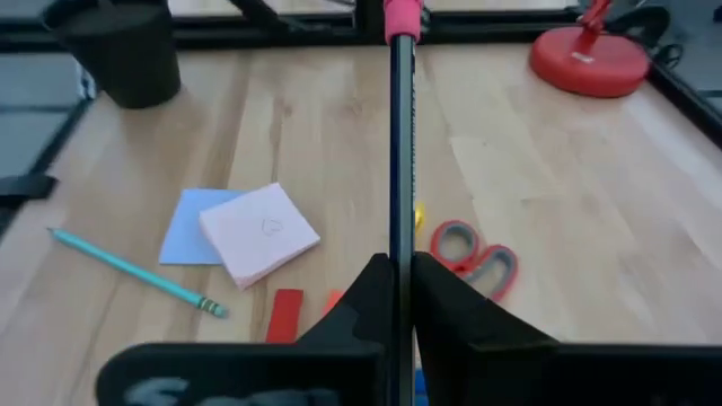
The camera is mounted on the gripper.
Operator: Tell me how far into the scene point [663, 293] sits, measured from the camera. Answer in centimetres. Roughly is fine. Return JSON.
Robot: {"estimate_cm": 29}
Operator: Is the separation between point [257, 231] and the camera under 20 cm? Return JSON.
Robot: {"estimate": false}
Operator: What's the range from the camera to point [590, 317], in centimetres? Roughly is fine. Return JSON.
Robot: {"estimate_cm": 28}
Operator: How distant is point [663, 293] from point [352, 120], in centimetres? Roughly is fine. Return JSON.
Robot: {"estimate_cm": 33}
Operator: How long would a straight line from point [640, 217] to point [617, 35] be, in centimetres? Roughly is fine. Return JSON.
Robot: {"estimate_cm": 33}
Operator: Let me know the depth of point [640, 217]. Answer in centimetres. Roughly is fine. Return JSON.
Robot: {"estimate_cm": 34}
